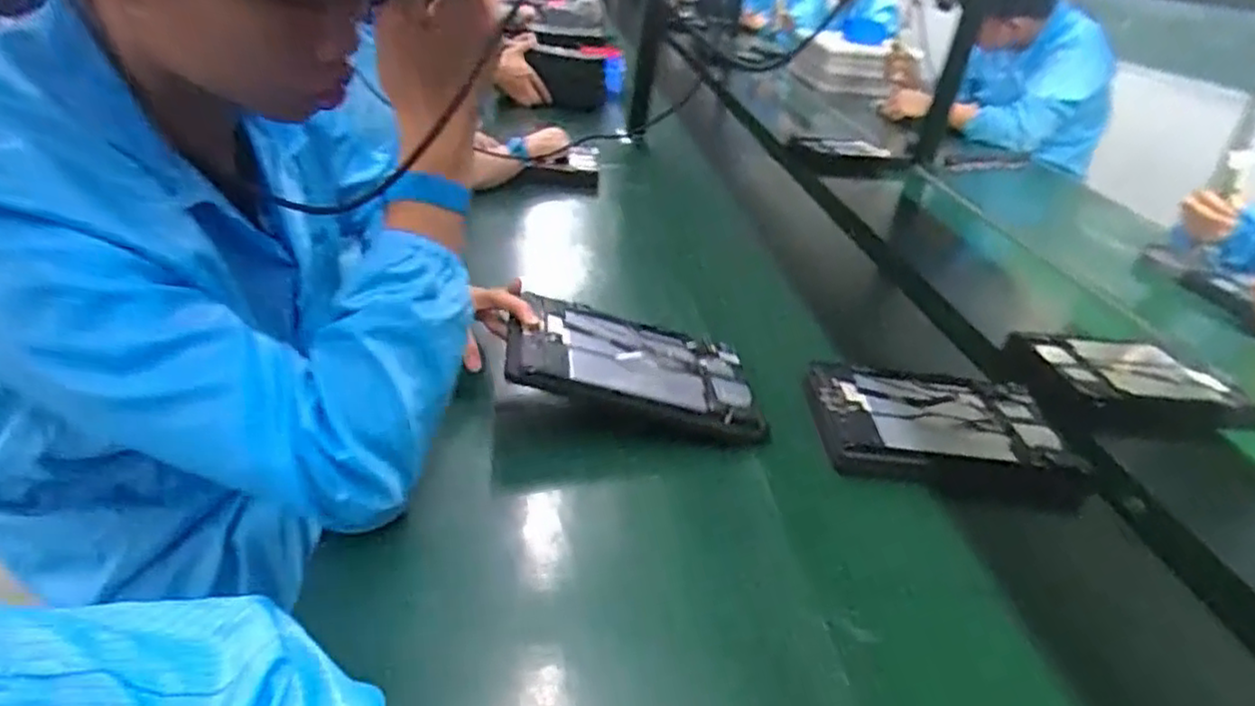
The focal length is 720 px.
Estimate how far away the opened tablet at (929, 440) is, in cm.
71.0
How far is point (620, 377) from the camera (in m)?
0.693
